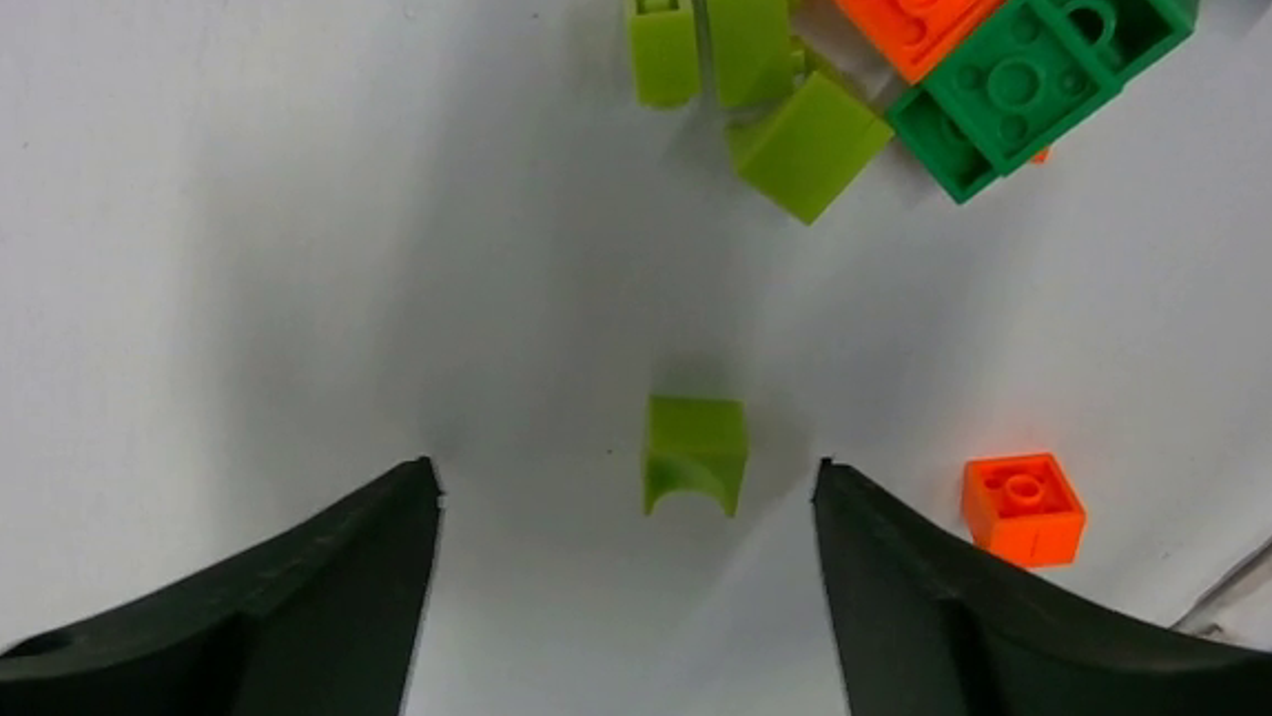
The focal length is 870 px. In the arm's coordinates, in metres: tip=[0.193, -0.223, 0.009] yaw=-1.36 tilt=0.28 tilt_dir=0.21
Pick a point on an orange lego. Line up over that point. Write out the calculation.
Orange lego: at (1024, 508)
Where the gripper would land: (623, 456)
Gap right in the picture ≈ 0.070 m
Gap up in the picture ≈ -0.006 m
Picture right, in the arm's axes = (cos(yaw), sin(yaw)) = (cos(-1.36), sin(-1.36)) = (0.209, -0.978)
Picture up, in the arm's axes = (-sin(yaw), cos(yaw)) = (0.978, 0.209)
Move = gap right × picture right + gap up × picture up = 0.070 × (0.209, -0.978) + (-0.006) × (0.978, 0.209) = (0.009, -0.070) m
Target = tip + move = (0.193, -0.223) + (0.009, -0.070) = (0.202, -0.293) m
Length of the move = √(0.009² + (-0.070)²) = 0.071 m
Lined up before the move (within 0.02 m)? 0.071 ≥ 0.02, so no
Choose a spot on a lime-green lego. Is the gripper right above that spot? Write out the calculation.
Lime-green lego: at (694, 453)
Where the gripper would land: (623, 456)
Gap right in the picture ≈ 0.013 m
Gap up in the picture ≈ 0.007 m
Picture right, in the arm's axes = (cos(yaw), sin(yaw)) = (cos(-1.36), sin(-1.36)) = (0.209, -0.978)
Picture up, in the arm's axes = (-sin(yaw), cos(yaw)) = (0.978, 0.209)
Move = gap right × picture right + gap up × picture up = 0.013 × (0.209, -0.978) + 0.007 × (0.978, 0.209) = (0.010, -0.011) m
Target = tip + move = (0.193, -0.223) + (0.010, -0.011) = (0.203, -0.234) m
Length of the move = √(0.010² + (-0.011)²) = 0.015 m
Lined up (within 0.02 m)? 0.015 < 0.02, so yes
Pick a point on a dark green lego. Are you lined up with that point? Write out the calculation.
Dark green lego: at (1035, 56)
Where the gripper would land: (623, 456)
Gap right in the picture ≈ 0.050 m
Gap up in the picture ≈ 0.073 m
Picture right, in the arm's axes = (cos(yaw), sin(yaw)) = (cos(-1.36), sin(-1.36)) = (0.209, -0.978)
Picture up, in the arm's axes = (-sin(yaw), cos(yaw)) = (0.978, 0.209)
Move = gap right × picture right + gap up × picture up = 0.050 × (0.209, -0.978) + 0.073 × (0.978, 0.209) = (0.082, -0.034) m
Target = tip + move = (0.193, -0.223) + (0.082, -0.034) = (0.275, -0.257) m
Length of the move = √(0.082² + (-0.034)²) = 0.089 m
Lined up (within 0.02 m)? 0.089 ≥ 0.02, so no
